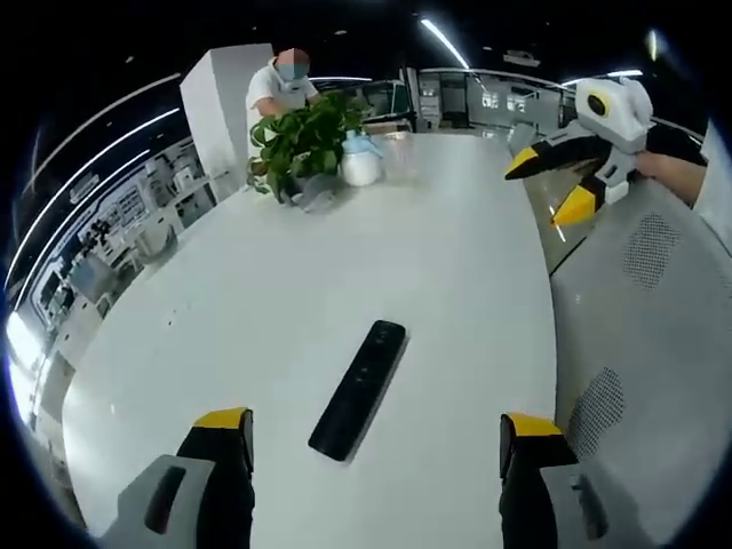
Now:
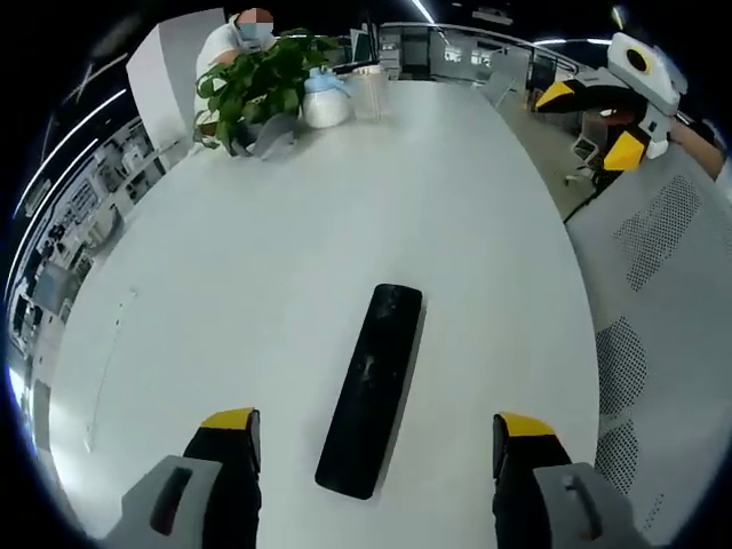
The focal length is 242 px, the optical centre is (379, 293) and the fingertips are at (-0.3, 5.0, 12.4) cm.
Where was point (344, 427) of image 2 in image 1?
[338, 410]
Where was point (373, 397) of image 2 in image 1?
[362, 393]
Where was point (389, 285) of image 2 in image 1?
[383, 321]
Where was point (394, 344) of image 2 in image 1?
[381, 361]
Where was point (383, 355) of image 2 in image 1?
[372, 367]
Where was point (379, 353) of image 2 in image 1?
[370, 366]
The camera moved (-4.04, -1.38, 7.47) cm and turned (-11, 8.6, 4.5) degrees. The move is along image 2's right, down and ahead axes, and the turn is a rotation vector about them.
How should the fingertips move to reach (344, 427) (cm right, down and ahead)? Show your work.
In image 1: (338, 410)
Lens distortion: large, but it mostly cancels out here
Without the rotation = (338, 410) rotated by (11, -8.6, -4.5) degrees = (311, 364)
Disparity in y = 364 - 427 = -63 px
Pixels from centre = 364 - 293 = 71 px
Depth = (focal length * move down - pixels from centre * move ahead) / disparity = (242 * (-1.38) - 71 * 7.47) / (-63) = (-333.96 - 530.37) / (-63) = -864.33 / (-63) = 13.7 cm
Right of the camera: about -2.2 cm
Down from the camera: about 8.5 cm
Offset = (right, down, depth) - fingertips = (-2.2, 8.5, 13.7) - (-0.3, 5.0, 12.4) = (-1.9, 3.5, 1.3) cm
Would closing now pinch that exact spot? no
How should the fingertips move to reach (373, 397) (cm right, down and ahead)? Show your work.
In image 1: (362, 393)
Lens distortion: small
Without the rotation = (362, 393) rotated by (11, -8.6, -4.5) degrees = (333, 346)
Disparity in y = 346 - 397 = -51 px
Pixels from centre = 346 - 293 = 53 px
Depth = (focal length * move down - pixels from centre * move ahead) / disparity = (242 * (-1.38) - 53 * 7.47) / (-51) = (-333.96 - 395.91) / (-51) = -729.87 / (-51) = 14.3 cm
Right of the camera: about -0.4 cm
Down from the camera: about 6.5 cm
Offset = (right, down, depth) - fingertips = (-0.4, 6.5, 14.3) - (-0.3, 5.0, 12.4) = (-0.1, 1.5, 1.9) cm
Would closing now pinch that exact spot? no
